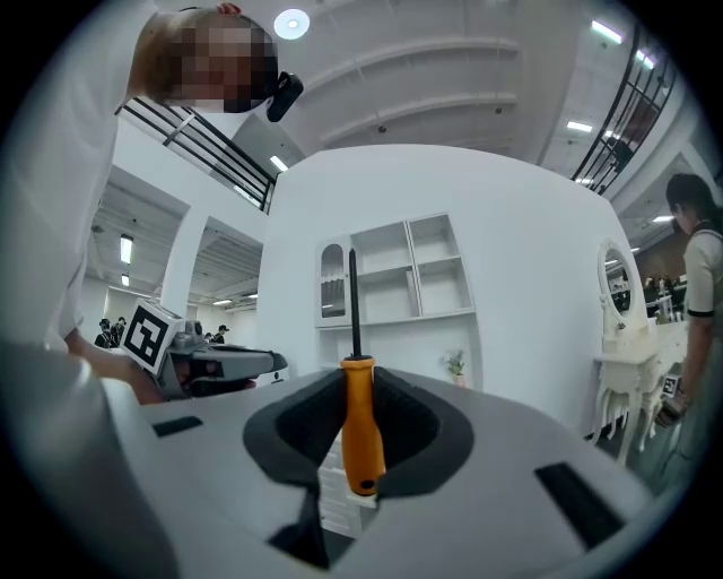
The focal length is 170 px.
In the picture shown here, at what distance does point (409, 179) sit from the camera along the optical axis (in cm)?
137.7

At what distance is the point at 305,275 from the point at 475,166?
186.6 cm

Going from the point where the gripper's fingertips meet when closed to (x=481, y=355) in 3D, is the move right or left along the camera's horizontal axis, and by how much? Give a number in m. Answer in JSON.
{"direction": "right", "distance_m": 0.636}

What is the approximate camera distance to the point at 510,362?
2.676 ft

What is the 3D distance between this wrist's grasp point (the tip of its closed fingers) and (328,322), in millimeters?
1014

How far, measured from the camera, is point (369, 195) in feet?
4.866

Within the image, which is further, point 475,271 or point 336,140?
point 336,140

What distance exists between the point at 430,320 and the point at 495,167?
4.919 feet

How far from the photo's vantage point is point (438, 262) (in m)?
0.959

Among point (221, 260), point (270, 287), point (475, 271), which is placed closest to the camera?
point (475, 271)

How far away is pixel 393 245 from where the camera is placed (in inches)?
51.45

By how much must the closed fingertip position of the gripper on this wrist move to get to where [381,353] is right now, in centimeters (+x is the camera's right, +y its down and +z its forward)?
(15.3, 42.1, 105.8)

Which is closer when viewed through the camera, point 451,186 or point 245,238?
point 451,186

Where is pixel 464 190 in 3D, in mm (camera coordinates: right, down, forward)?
(857, -795, 1168)

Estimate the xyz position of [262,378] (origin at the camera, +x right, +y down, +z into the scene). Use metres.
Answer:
(-0.652, 0.607, 0.963)

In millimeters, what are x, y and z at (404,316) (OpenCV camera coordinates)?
(307, 203, 1156)

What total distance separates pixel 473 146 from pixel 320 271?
4.947 meters

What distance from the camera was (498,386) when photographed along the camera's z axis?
807mm

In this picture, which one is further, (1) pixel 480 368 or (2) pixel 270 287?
(2) pixel 270 287

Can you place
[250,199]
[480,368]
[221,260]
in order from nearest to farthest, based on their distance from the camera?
[480,368], [250,199], [221,260]

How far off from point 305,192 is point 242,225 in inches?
33.43

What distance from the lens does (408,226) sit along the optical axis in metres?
1.044

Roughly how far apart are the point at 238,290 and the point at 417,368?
14.758ft

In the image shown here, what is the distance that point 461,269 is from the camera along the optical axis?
3.018 ft

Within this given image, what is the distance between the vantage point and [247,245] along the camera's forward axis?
199.3cm

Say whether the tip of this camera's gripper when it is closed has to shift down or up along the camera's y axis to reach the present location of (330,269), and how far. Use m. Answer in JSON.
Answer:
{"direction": "up", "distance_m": 0.174}

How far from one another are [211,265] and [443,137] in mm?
5872
